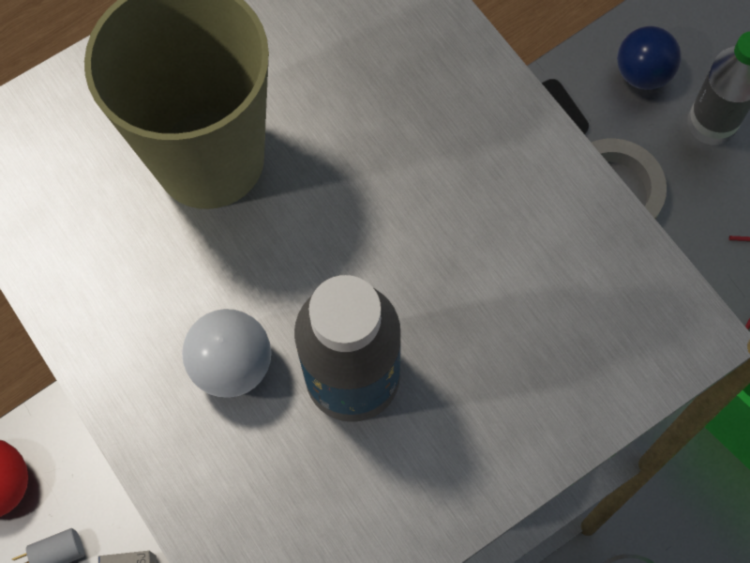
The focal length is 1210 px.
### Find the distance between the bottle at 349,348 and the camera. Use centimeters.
Approximately 50.9 centimetres.

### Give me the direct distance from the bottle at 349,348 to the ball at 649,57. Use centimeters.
roughly 84.3 centimetres

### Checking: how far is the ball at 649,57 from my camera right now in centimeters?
Close to 125.5 centimetres.

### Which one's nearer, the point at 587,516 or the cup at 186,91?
That's the cup at 186,91.

